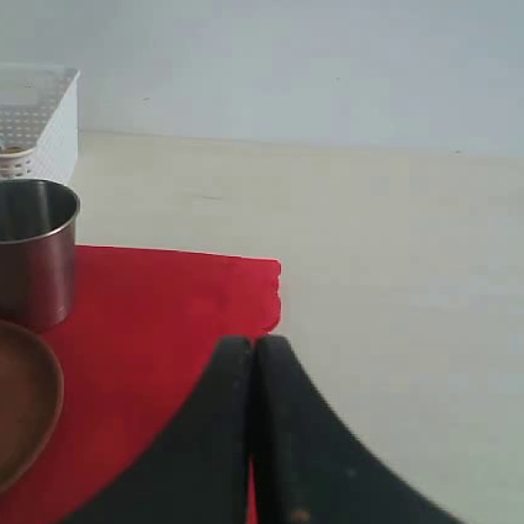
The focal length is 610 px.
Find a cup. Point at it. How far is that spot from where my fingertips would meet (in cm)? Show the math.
Where the fingertips would meet: pixel (257, 381), depth ≈ 12.0 cm
Cup: pixel (14, 226), depth ≈ 41.3 cm
Ahead = object depth − fingertip depth = 41.3 − 12.0 = 29.3 cm
Right of the fingertips ≈ -16.1 cm
Down from the fingertips ≈ -2.3 cm
Total distance = √(ahead² + right² + down²) = √(29.3² + (-16.1)² + (-2.3)²) = 33.5 cm
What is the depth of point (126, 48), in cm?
64.6
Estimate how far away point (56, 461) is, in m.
0.31
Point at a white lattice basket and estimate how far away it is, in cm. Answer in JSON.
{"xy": [27, 100], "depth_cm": 62.3}
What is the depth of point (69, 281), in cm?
39.6
